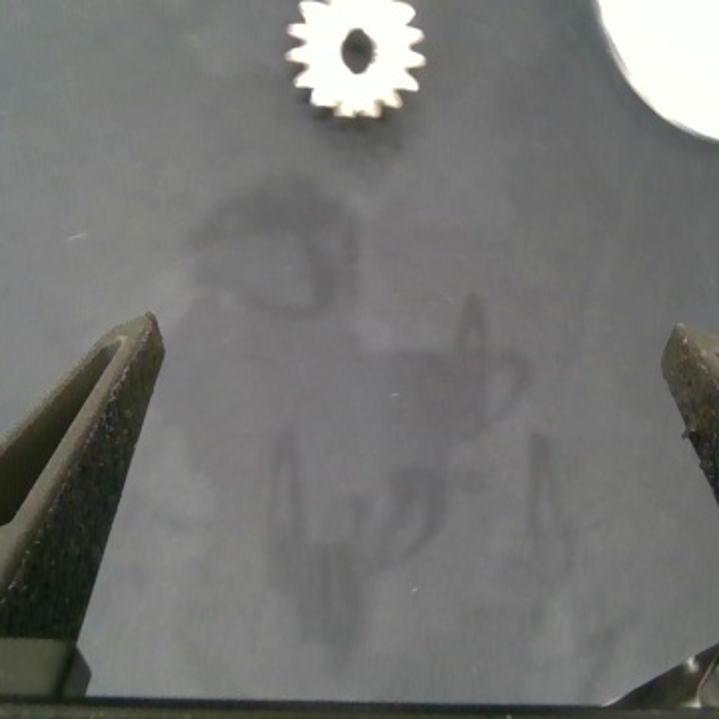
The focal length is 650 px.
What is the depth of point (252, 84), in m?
0.234
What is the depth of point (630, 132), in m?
0.258
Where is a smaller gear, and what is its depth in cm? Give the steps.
Location: (348, 90)
Edge pixels: (288, 58), (424, 58)
Apparent size = 424 − 288 = 136 px
True size ≈ 4.5 cm
Depth = focal length × true size ÷ apparent size = 650 × 4.5 ÷ 136 = 21.5 cm
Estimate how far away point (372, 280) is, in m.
0.256
